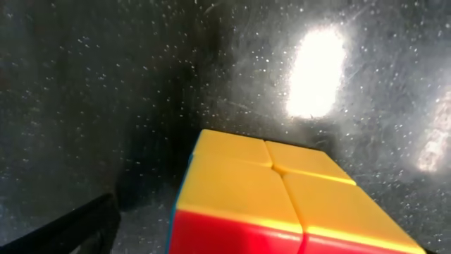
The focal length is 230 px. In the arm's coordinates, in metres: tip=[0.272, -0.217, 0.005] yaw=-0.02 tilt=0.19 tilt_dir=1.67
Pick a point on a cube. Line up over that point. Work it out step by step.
Cube: at (274, 201)
Where the gripper would land: (225, 197)
Gap right in the picture ~ 0.012 m
Gap up in the picture ~ 0.026 m
Picture right, in the arm's axes = (cos(yaw), sin(yaw)) = (cos(-0.02), sin(-0.02)) = (1.000, -0.020)
Picture up, in the arm's axes = (-sin(yaw), cos(yaw)) = (0.020, 1.000)
Move = gap right * picture right + gap up * picture up = 0.012 * (1.000, -0.020) + 0.026 * (0.020, 1.000) = (0.013, 0.026) m
Target = tip + move = (0.272, -0.217) + (0.013, 0.026) = (0.285, -0.191) m
Length of the move = sqrt(0.013**2 + 0.026**2) = 0.029 m
Lined up to begin with (within 0.02 m)? 0.029 >= 0.02, so no
